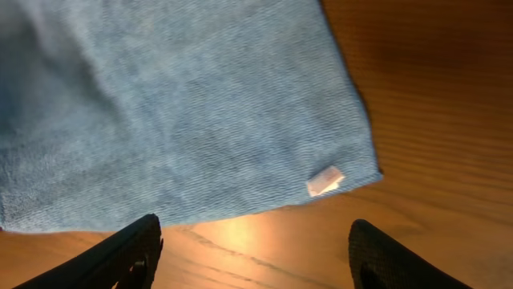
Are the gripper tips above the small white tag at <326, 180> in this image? No.
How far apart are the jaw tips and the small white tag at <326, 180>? 11.2 centimeters, roughly.
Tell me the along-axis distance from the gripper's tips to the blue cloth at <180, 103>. 12.8 centimeters forward.
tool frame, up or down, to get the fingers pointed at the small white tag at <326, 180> It's down in the gripper's frame.
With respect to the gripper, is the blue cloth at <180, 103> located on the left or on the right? Left, as far as I can tell.
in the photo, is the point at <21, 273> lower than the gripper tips Yes.
